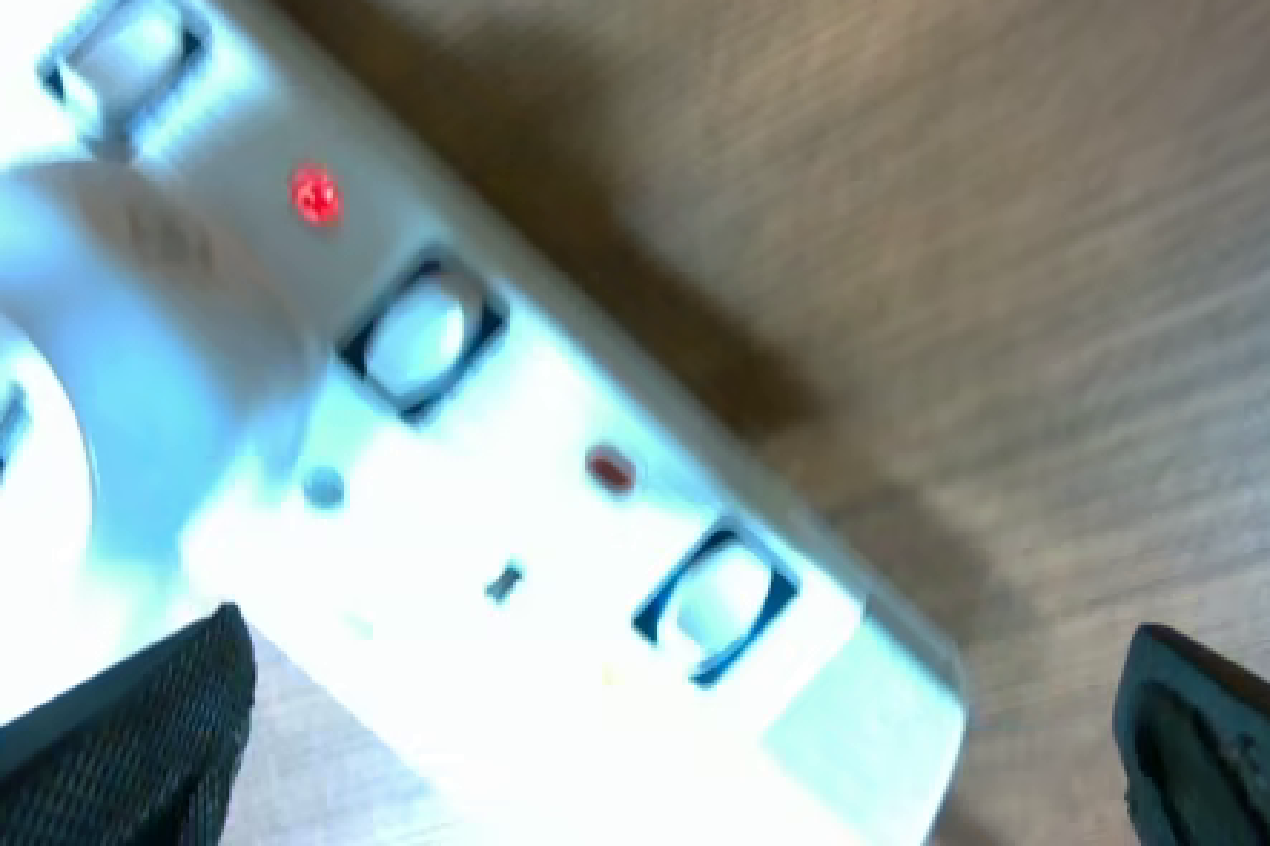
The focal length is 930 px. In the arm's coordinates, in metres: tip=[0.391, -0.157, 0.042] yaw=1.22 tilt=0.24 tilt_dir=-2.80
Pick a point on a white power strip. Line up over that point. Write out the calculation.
White power strip: pixel (537, 572)
Spot straight below the gripper: (713, 560)
Offset right in the image ≈ -0.023 m
Offset up in the image ≈ -0.004 m
Image right, in the arm's axes = (cos(yaw), sin(yaw)) = (cos(1.22), sin(1.22)) = (0.344, 0.939)
Image up, in the arm's axes = (-sin(yaw), cos(yaw)) = (-0.939, 0.344)
Move = offset right × image right + offset up × image up = -0.023 × (0.344, 0.939) + (-0.004) × (-0.939, 0.344) = (-0.004, -0.023) m
Goal = tip + move = (0.391, -0.157) + (-0.004, -0.023) = (0.387, -0.180) m
Length of the move = √((-0.004)² + (-0.023)²) = 0.023 m
Lined up already (within 0.02 m)? 0.023 ≥ 0.02, so no
